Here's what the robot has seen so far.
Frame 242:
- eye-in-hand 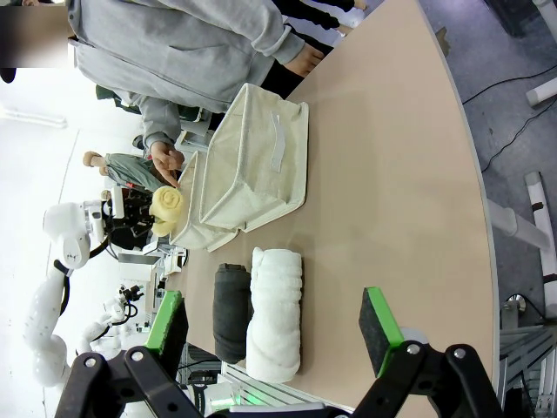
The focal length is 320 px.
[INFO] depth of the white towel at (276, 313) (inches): 18.2
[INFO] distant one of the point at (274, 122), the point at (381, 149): point at (274, 122)
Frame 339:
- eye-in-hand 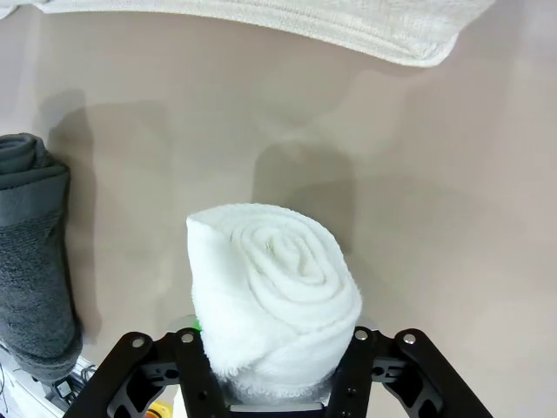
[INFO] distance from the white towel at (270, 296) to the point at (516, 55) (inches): 6.2
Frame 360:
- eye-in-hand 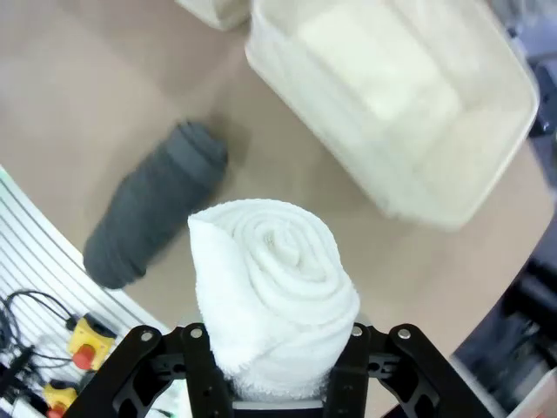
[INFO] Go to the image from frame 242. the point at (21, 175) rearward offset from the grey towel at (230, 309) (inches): 128.1
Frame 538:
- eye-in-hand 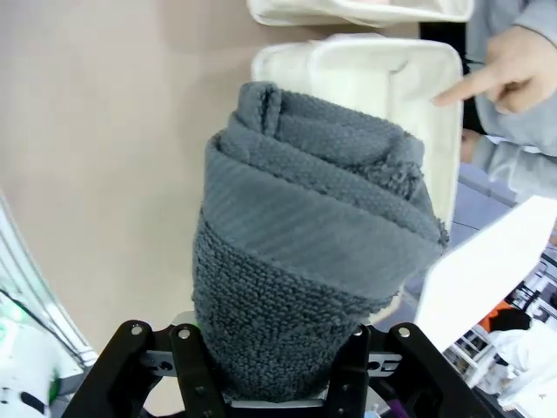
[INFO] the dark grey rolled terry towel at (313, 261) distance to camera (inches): 3.2
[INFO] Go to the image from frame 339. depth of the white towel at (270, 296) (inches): 3.7
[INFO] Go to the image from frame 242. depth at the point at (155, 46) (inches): 24.1
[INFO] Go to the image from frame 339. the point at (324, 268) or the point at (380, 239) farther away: point at (380, 239)
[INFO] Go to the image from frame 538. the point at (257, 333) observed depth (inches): 3.5
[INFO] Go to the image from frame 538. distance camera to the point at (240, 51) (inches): 12.3
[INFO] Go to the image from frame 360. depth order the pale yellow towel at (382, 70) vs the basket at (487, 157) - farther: pale yellow towel
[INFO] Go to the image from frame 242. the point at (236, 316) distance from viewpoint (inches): 24.6
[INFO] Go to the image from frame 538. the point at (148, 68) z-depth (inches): 11.1
